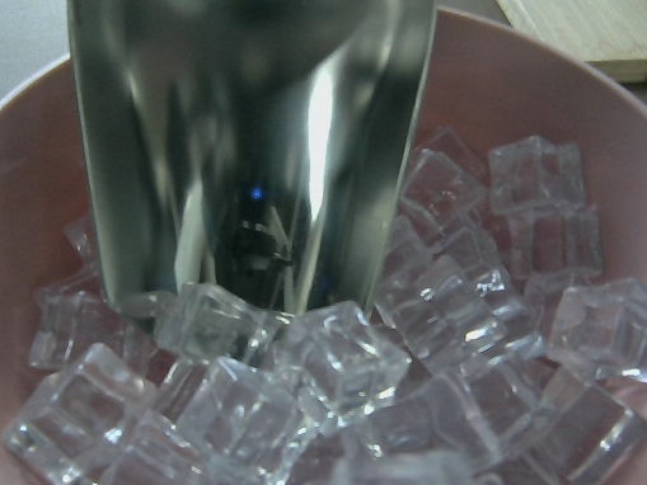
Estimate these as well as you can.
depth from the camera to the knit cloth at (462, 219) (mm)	not in view
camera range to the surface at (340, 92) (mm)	175
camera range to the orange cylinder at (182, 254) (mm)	no orange cylinder in view
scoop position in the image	(251, 122)
